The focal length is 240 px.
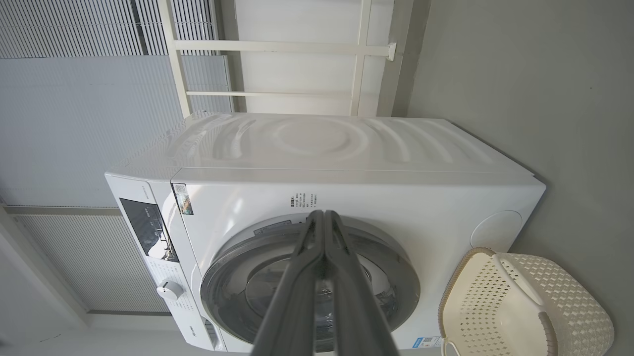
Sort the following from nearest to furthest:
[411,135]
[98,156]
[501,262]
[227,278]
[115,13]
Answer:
[501,262] < [227,278] < [411,135] < [115,13] < [98,156]

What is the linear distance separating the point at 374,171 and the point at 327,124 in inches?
9.82

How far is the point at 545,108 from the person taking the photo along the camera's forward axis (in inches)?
17.00

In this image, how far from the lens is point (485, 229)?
1.481 ft

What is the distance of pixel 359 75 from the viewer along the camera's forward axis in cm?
101.2

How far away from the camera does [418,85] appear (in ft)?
3.017

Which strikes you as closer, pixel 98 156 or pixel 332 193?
pixel 332 193

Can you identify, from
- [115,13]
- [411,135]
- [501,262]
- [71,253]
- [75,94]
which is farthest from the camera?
[71,253]

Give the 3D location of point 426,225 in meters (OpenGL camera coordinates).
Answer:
(0.203, -0.093, -0.443)

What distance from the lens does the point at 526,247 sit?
465 mm

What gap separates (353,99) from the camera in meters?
1.062

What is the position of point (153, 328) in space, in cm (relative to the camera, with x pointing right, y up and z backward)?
(-121.7, -114.2, -173.6)

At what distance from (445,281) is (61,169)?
72.08 inches

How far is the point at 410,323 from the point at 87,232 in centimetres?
185.4

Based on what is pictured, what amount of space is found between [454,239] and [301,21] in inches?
38.10

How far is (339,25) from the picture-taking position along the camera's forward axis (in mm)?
979

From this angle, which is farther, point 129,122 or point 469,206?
point 129,122

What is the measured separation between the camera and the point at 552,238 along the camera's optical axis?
415mm

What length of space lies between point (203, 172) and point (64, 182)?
4.883 ft

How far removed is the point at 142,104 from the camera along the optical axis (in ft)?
3.563

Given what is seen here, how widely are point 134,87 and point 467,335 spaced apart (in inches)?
57.90

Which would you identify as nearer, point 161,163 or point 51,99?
point 161,163

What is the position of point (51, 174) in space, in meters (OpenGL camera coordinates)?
(-1.456, 0.003, -1.255)
